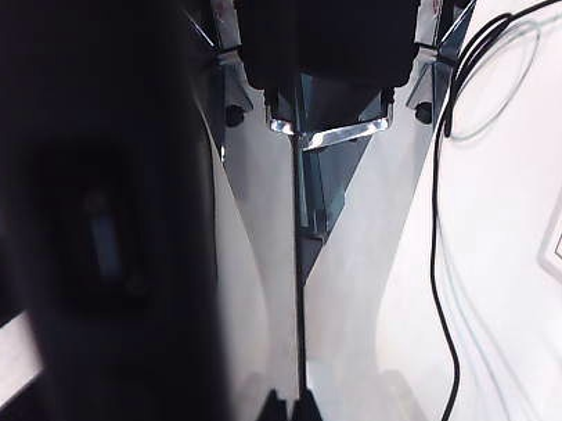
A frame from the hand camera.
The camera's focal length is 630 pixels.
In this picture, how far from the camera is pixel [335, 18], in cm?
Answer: 146.6 cm.
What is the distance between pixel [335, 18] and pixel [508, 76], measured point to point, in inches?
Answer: 43.8 in.
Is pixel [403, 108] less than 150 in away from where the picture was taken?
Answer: Yep.
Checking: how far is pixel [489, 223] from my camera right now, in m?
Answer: 0.408 m.
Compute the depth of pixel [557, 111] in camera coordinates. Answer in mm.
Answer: 357 mm.
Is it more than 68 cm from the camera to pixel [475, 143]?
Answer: Nope.
